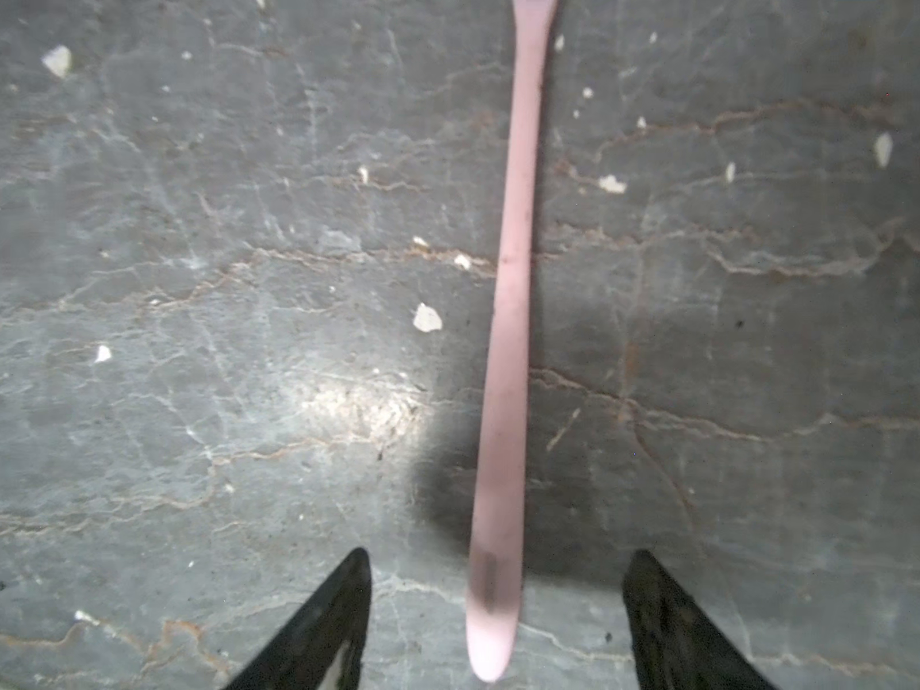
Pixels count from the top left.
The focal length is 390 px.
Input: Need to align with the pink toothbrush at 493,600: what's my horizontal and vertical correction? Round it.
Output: left by 0 cm, down by 2 cm
